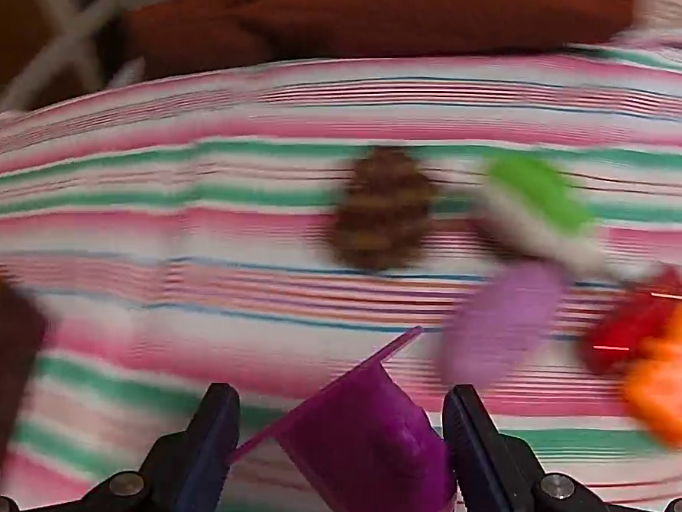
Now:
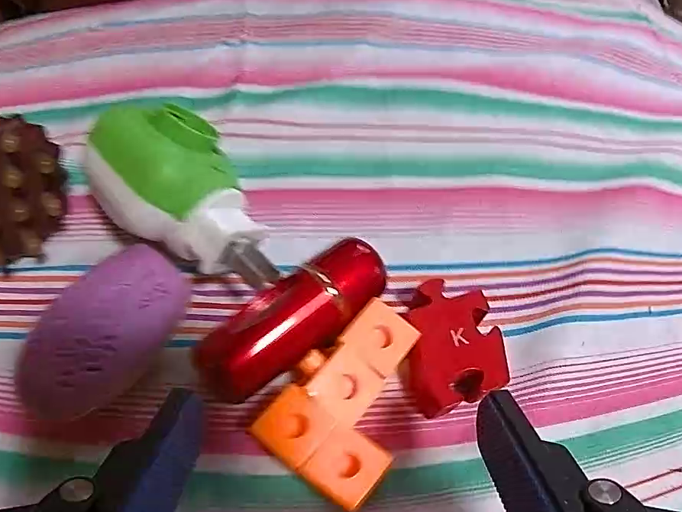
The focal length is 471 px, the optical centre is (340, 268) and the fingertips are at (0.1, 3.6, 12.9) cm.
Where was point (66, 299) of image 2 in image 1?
[478, 300]
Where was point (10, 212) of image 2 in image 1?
[404, 228]
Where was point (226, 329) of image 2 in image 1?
[605, 322]
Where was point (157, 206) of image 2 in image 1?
[549, 232]
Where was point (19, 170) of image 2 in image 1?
[414, 194]
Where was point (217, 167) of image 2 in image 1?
[578, 207]
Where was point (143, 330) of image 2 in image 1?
[547, 323]
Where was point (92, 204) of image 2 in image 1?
[461, 228]
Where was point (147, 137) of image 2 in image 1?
[538, 180]
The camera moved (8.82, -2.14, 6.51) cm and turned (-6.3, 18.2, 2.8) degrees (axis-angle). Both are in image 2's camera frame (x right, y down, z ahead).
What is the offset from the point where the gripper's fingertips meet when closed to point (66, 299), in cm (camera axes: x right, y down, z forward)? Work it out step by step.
Same point in image 1: (478, 300)
Lens distortion: too large to triangulate
Estimated depth ≈ 14.1 cm
Right of the camera ≈ -9.3 cm
Down from the camera ≈ 1.1 cm
Offset = (right, down, depth) − fingertips = (-9.3, 1.1, 14.1) − (0.1, 3.6, 12.9) = (-9.4, -2.5, 1.2) cm
If I closed now, would that point be between the fingertips? no
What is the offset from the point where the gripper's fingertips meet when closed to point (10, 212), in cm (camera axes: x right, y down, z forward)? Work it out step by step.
Same point in image 1: (404, 228)
Lens distortion: too large to triangulate
Estimated depth ≈ 15.0 cm
Right of the camera ≈ -12.9 cm
Down from the camera ≈ -2.2 cm
Offset = (right, down, depth) − fingertips = (-12.9, -2.2, 15.0) − (0.1, 3.6, 12.9) = (-13.0, -5.8, 2.1) cm
If I closed now, would that point be between the fingertips? no
